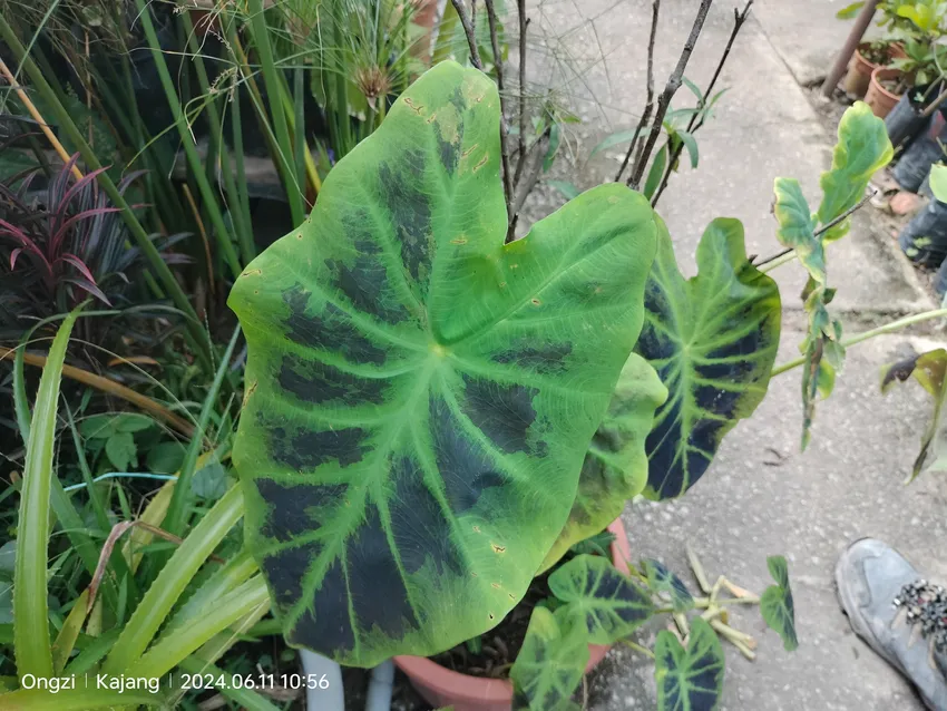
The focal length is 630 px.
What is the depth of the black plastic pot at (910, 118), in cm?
202.9
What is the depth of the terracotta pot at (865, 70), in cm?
227.5
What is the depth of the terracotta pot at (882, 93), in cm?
216.8
